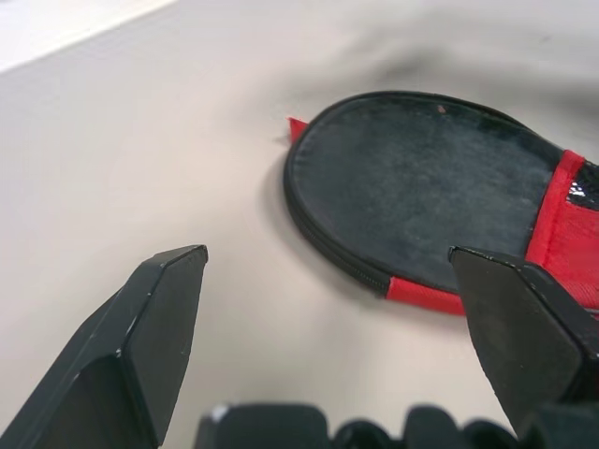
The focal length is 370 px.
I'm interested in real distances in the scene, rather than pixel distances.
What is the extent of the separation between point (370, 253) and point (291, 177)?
0.238 ft

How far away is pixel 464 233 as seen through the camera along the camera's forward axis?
208 millimetres

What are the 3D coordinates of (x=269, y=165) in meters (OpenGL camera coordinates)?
(-0.021, 0.044, -0.259)

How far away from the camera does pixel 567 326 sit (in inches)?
2.43

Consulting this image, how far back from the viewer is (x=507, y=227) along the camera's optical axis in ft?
0.692

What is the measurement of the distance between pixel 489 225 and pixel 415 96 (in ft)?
0.392

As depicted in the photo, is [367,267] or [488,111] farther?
[488,111]

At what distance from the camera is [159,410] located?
0.068m

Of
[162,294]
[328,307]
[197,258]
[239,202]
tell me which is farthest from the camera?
[239,202]

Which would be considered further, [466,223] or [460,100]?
[460,100]

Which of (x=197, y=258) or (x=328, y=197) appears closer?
(x=197, y=258)

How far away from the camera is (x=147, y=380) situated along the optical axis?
0.064m

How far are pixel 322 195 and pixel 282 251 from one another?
1.68 inches

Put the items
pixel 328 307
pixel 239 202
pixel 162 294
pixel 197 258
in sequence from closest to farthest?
pixel 162 294, pixel 197 258, pixel 328 307, pixel 239 202

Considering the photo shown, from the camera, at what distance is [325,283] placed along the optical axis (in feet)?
0.644

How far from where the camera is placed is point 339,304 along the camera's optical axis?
18.7 centimetres

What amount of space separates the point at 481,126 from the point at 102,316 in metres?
0.265

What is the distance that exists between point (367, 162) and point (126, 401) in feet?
0.689

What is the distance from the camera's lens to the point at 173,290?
0.077 meters

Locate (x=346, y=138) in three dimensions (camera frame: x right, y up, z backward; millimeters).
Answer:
(32, 62, -258)

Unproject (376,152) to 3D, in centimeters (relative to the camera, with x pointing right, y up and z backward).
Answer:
(5.2, 5.1, -25.0)

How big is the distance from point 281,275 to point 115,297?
0.133m

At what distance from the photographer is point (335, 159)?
9.63 inches
